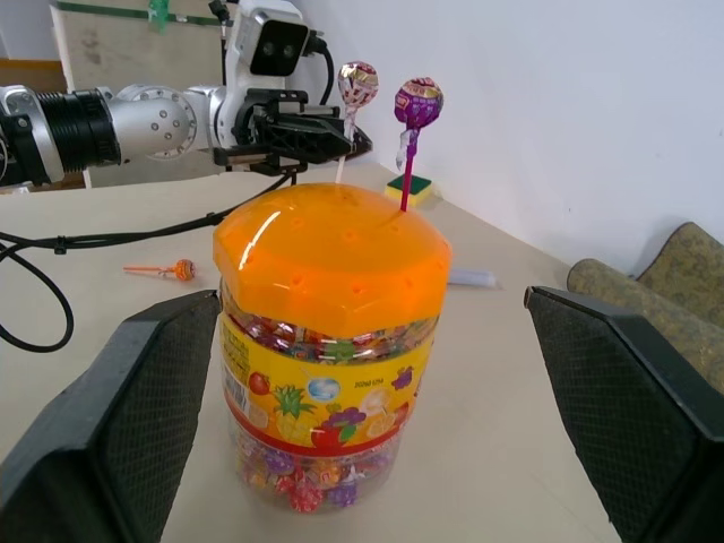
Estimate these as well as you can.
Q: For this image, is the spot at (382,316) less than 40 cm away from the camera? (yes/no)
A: yes
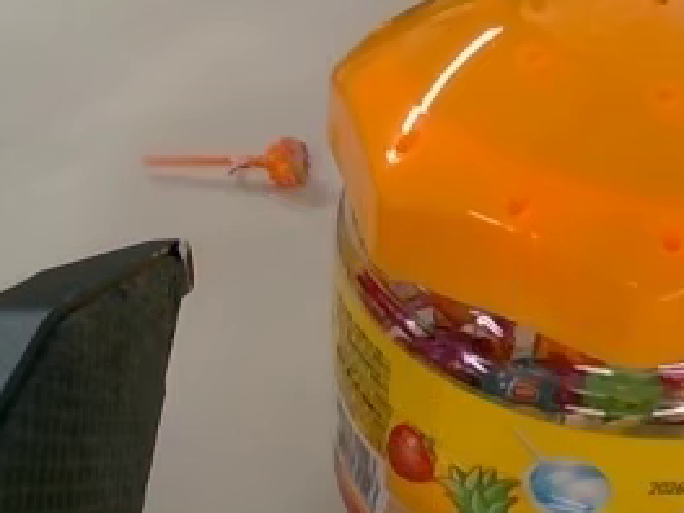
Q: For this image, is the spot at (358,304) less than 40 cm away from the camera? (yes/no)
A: yes
